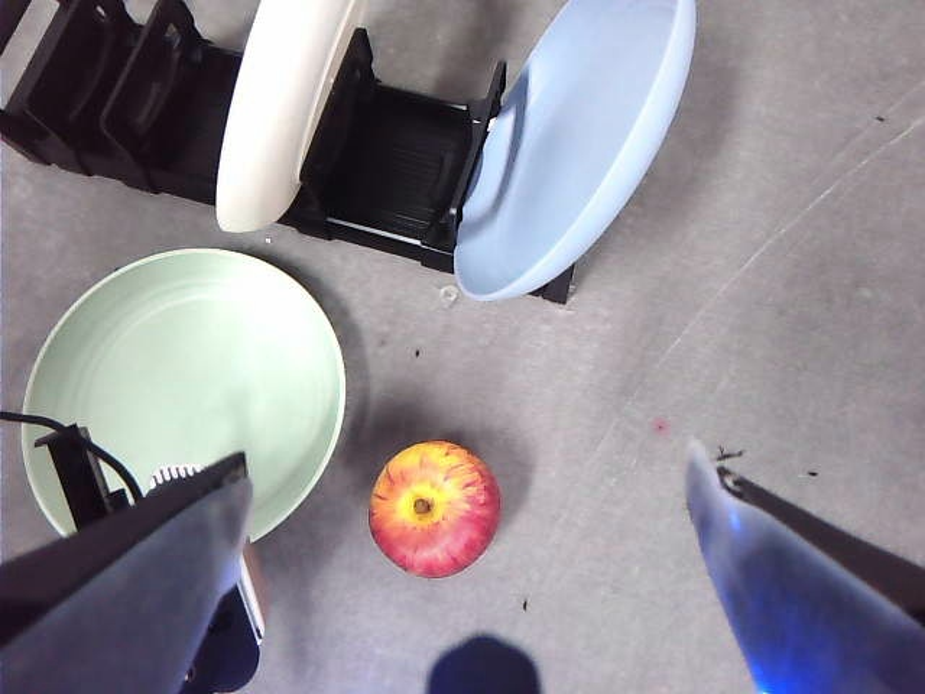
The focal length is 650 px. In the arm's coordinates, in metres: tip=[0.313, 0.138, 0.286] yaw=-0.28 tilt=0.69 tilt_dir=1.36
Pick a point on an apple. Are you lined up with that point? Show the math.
Apple: pixel (435, 506)
Where the gripper would land if lowered straight down: (490, 522)
Error right in the image ≈ -0.028 m
Error up in the image ≈ 0.008 m
Image right, in the arm's axes = (cos(yaw), sin(yaw)) = (cos(-0.28), sin(-0.28)) = (0.961, -0.276)
Image up, in the arm's axes = (-sin(yaw), cos(yaw)) = (0.276, 0.961)
Move = error right × image right + error up × image up = -0.028 × (0.961, -0.276) + 0.008 × (0.276, 0.961) = (-0.025, 0.015) m
New position = tip + move = (0.313, 0.138) + (-0.025, 0.015) = (0.288, 0.153) m
Length of the move = √((-0.025)² + 0.015²) = 0.029 m
Lined up (within 0.02 m)? 0.029 ≥ 0.02, so no
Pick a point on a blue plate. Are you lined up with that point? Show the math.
Blue plate: pixel (578, 138)
Where the gripper would land if lowered straight down: (490, 522)
Error right in the image ≈ 0.049 m
Error up in the image ≈ 0.209 m
Image right, in the arm's axes = (cos(yaw), sin(yaw)) = (cos(-0.28), sin(-0.28)) = (0.961, -0.276)
Image up, in the arm's axes = (-sin(yaw), cos(yaw)) = (0.276, 0.961)
Move = error right × image right + error up × image up = 0.049 × (0.961, -0.276) + 0.209 × (0.276, 0.961) = (0.105, 0.187) m
New position = tip + move = (0.313, 0.138) + (0.105, 0.187) = (0.418, 0.325) m
Length of the move = √(0.105² + 0.187²) = 0.214 m
Lined up (within 0.02 m)? 0.214 ≥ 0.02, so no
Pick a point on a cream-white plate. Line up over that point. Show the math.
Cream-white plate: pixel (282, 109)
Where the gripper would land if lowered straight down: (490, 522)
Error right in the image ≈ -0.090 m
Error up in the image ≈ 0.170 m
Image right, in the arm's axes = (cos(yaw), sin(yaw)) = (cos(-0.28), sin(-0.28)) = (0.961, -0.276)
Image up, in the arm's axes = (-sin(yaw), cos(yaw)) = (0.276, 0.961)
Move = error right × image right + error up × image up = -0.090 × (0.961, -0.276) + 0.170 × (0.276, 0.961) = (-0.040, 0.188) m
New position = tip + move = (0.313, 0.138) + (-0.040, 0.188) = (0.273, 0.326) m
Length of the move = √((-0.040)² + 0.188²) = 0.192 m
Lined up before moving (within 0.02 m)? 0.192 ≥ 0.02, so no
